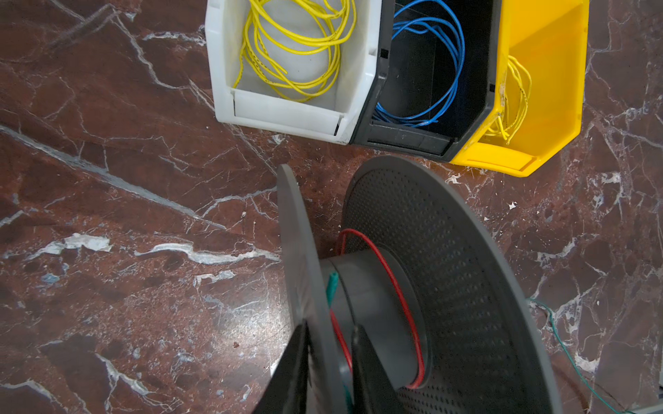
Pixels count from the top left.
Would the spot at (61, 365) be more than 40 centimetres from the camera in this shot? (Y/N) N.
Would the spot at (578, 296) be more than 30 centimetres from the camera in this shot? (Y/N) Y.
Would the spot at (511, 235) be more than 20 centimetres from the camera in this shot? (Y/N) Y.
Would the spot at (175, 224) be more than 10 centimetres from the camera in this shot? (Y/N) Y.
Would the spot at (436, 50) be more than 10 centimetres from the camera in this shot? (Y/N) Y.
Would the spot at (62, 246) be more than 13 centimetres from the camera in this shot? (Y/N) Y.
